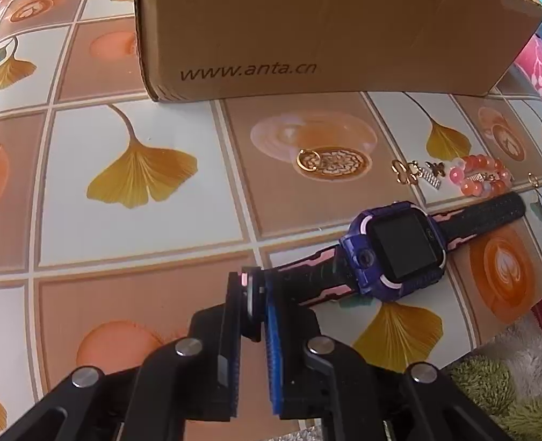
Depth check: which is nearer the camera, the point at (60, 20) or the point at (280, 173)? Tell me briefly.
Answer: The point at (280, 173) is closest.
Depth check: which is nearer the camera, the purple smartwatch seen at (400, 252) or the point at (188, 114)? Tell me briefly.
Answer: The purple smartwatch seen at (400, 252) is closest.
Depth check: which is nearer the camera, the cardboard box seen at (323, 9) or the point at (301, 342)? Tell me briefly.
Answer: The point at (301, 342) is closest.
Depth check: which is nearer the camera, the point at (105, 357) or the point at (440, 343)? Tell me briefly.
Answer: The point at (105, 357) is closest.
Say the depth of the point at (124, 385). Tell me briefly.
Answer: That's 0.070 m.
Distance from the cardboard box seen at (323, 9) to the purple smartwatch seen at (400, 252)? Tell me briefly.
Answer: It's about 0.119 m.
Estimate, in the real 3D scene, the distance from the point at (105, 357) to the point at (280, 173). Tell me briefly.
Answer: approx 0.115 m
